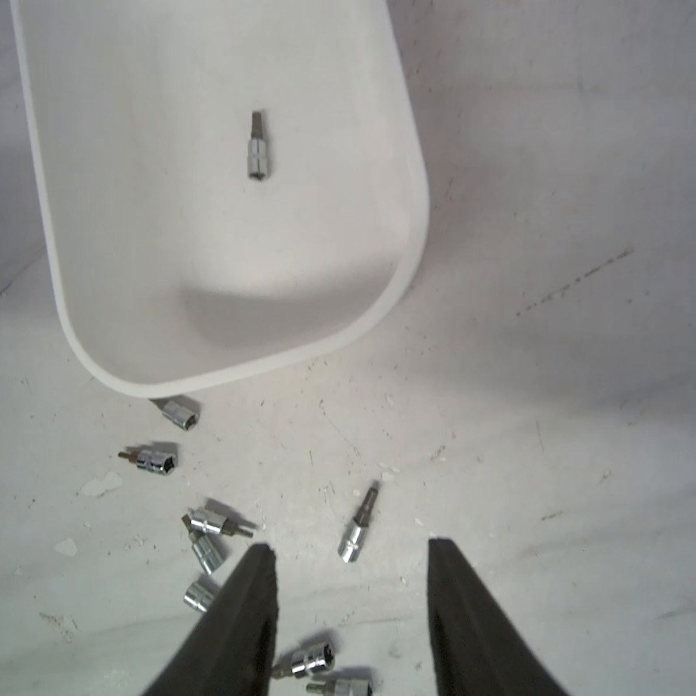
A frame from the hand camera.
Please state the horizontal and vertical adjustment that aligns the gripper's axis with the plain white plastic storage box at pixel (x=221, y=276). Answer: left 0.074 meters, then up 0.018 meters
How far does the TCP still need to travel forward to reach the level of the plain white plastic storage box at pixel (x=221, y=276)? Answer: 0.151 meters
